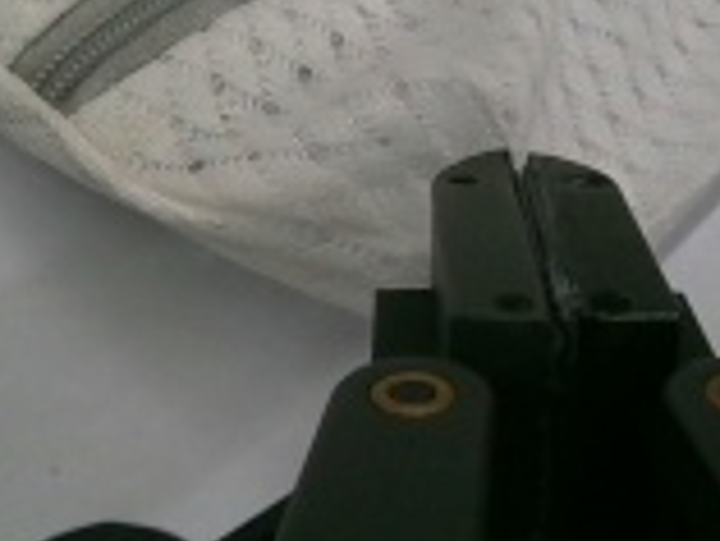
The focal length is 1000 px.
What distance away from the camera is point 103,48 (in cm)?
11.2

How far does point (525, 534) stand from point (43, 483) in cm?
5.5

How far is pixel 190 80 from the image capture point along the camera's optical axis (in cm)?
11.4

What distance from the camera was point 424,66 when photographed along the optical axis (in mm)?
124

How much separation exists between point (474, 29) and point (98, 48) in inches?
1.91

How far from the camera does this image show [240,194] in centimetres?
10.6

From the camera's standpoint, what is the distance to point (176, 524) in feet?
0.371

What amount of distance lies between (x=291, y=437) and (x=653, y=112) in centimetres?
7.4

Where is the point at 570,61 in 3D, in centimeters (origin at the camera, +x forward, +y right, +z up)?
(14.5, 3.2, 3.1)

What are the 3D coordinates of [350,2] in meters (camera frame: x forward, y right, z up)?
(0.129, -0.001, 0.035)

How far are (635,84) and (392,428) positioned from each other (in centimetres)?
9.7

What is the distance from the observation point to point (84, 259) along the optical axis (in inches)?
4.66

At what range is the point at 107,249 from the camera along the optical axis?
0.384ft

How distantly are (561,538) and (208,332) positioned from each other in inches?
1.94

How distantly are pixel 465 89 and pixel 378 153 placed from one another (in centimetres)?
1.5

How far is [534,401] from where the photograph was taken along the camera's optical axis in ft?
0.264

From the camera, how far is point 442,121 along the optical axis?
0.121 m

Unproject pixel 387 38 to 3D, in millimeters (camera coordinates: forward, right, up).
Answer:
(127, 4, 30)
